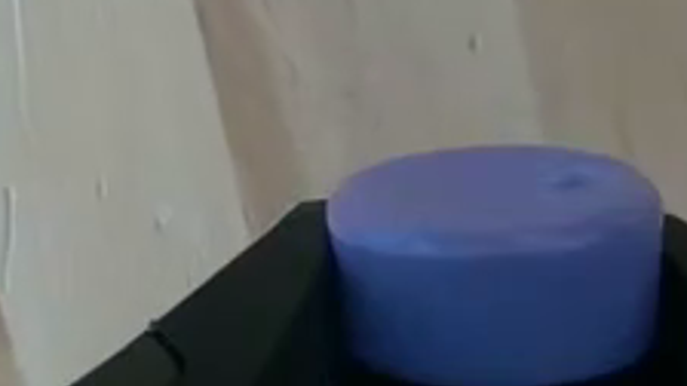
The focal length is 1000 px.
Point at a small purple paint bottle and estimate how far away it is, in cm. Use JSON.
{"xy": [495, 237], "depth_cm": 8.5}
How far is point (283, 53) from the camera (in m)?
0.146
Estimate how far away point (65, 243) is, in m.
0.157
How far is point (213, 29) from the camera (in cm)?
14.6
